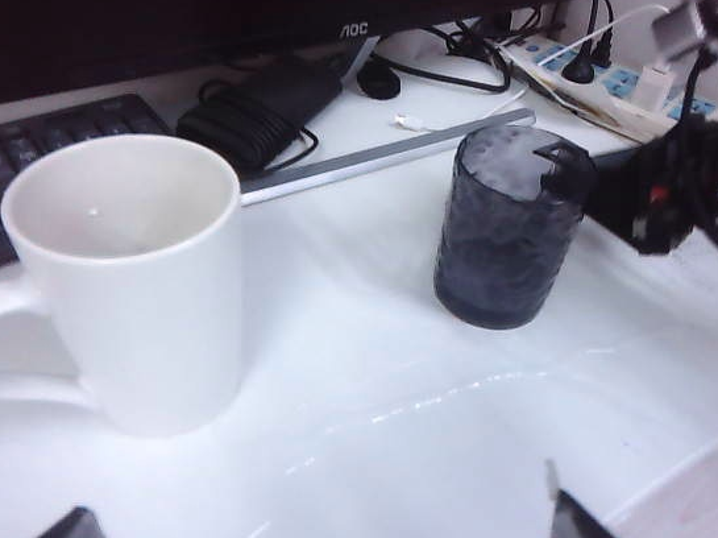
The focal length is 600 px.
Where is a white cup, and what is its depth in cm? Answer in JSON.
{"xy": [123, 223], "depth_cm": 27.9}
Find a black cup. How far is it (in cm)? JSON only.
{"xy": [523, 181], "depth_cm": 33.1}
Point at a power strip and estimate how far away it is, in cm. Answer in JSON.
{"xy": [602, 102], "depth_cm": 62.3}
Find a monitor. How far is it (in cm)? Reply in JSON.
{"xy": [41, 27], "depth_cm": 33.0}
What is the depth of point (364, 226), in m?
0.427
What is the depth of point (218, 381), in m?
0.286
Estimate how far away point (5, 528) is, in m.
0.256
